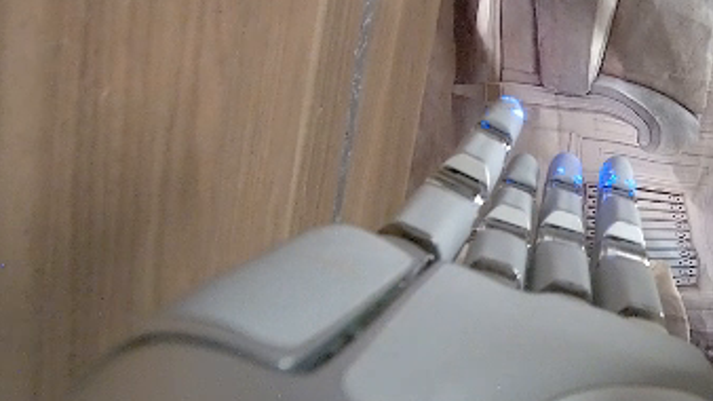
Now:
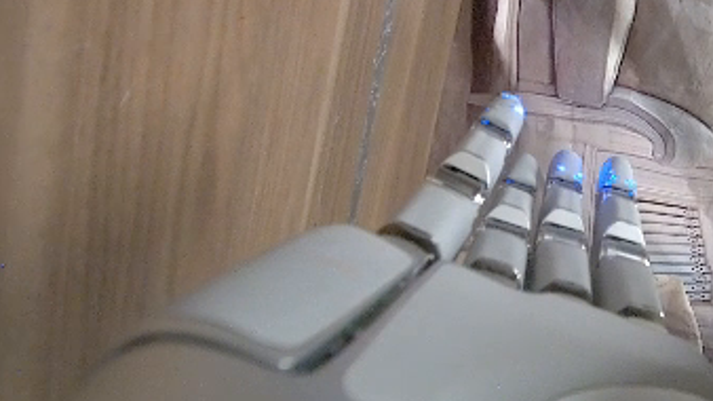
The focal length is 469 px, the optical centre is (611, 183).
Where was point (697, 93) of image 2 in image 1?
[681, 81]
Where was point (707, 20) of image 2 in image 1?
[690, 7]
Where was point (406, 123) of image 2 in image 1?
[389, 115]
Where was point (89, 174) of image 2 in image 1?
[72, 169]
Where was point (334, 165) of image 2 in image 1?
[318, 158]
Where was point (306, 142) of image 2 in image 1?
[289, 135]
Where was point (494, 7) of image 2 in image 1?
out of view
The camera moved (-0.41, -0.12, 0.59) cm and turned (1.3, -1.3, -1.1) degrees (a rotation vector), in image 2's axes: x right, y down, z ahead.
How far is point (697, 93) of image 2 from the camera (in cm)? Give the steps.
Match in image 1: (681, 81)
Lens distortion: small, but non-square pixels can throw off triangulation
Estimated depth ~ 68.6 cm
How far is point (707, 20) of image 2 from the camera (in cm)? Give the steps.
Match in image 1: (690, 7)
Lens distortion: small, but non-square pixels can throw off triangulation
Estimated depth ~ 65.2 cm
